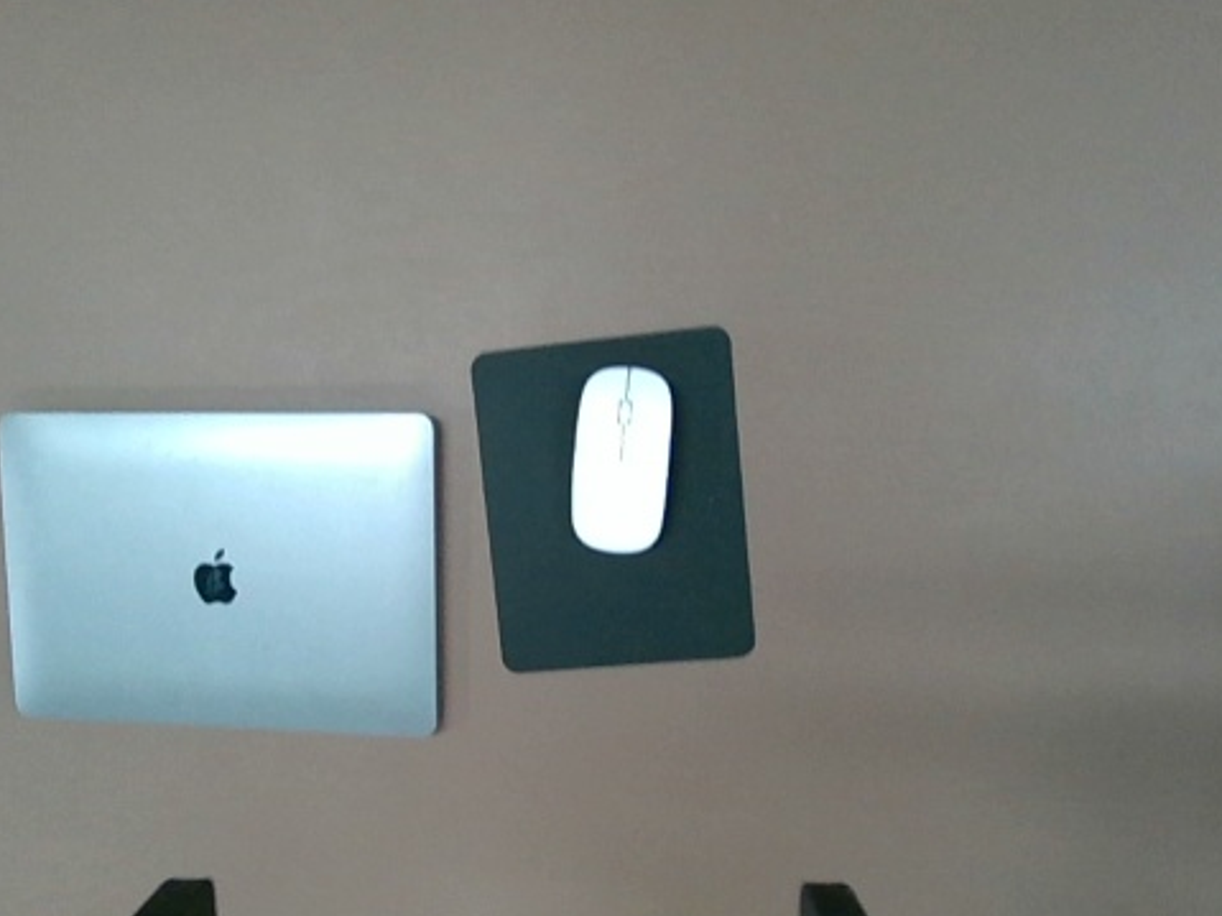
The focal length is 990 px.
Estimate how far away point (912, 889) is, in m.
0.636
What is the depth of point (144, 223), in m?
0.643
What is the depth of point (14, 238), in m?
0.654
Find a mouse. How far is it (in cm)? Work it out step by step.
Pixel: (626, 406)
Edges: (615, 553), (629, 365)
Span in pixels = √((629 - 615)² + (553 - 365)²) = 189 px
True span ≈ 11.6 cm
Depth = focal length × true span / span in pixels = 990 × 11.6 / 189 = 60.8 cm
